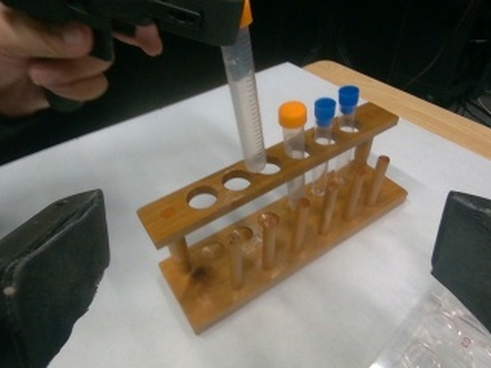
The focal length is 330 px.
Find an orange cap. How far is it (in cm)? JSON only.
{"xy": [292, 109], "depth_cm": 24.2}
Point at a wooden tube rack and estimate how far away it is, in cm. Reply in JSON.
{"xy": [218, 272], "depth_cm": 27.5}
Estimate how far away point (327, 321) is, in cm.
25.5
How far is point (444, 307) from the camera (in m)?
0.249
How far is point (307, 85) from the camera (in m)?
0.535
